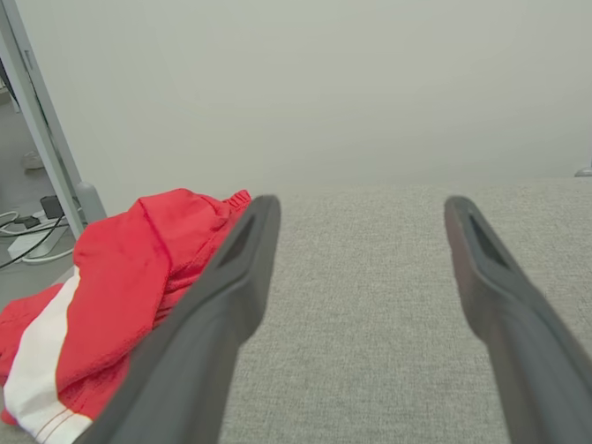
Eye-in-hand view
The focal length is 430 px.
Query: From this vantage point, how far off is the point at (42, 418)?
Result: ~263 millimetres
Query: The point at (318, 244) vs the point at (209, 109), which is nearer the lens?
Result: The point at (318, 244)
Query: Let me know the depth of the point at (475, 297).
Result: ~77 millimetres
